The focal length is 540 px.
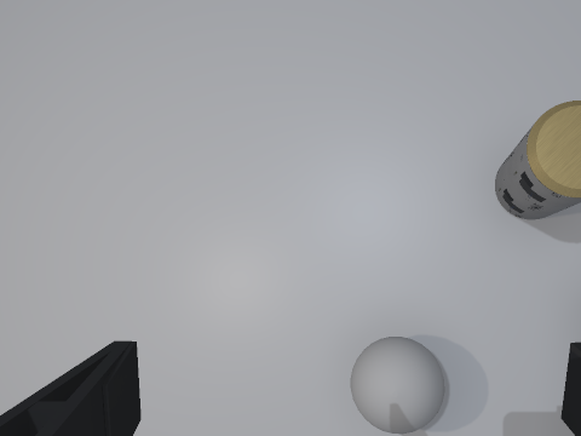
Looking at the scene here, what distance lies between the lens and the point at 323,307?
436mm

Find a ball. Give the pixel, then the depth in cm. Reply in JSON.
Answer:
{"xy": [397, 385], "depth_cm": 35.3}

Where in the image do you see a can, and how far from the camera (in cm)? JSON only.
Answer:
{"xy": [564, 160], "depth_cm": 27.9}

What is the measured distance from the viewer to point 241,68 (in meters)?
0.472

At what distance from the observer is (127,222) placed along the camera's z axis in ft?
1.585

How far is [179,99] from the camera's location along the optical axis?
48.3 centimetres

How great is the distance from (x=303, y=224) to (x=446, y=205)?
4.57 inches

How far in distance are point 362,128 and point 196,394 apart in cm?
25.9

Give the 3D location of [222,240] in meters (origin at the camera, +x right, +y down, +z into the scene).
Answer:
(-0.058, 0.019, 0.461)

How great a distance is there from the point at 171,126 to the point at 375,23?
0.648ft

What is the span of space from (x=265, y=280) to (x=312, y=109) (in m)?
0.148

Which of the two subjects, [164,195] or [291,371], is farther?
[164,195]

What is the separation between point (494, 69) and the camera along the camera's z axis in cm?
42.2

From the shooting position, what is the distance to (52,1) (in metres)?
0.523

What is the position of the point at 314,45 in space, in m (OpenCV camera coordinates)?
(0.020, -0.147, 0.459)

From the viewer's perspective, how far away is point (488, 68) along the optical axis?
1.390 ft

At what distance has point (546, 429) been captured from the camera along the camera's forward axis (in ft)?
1.277
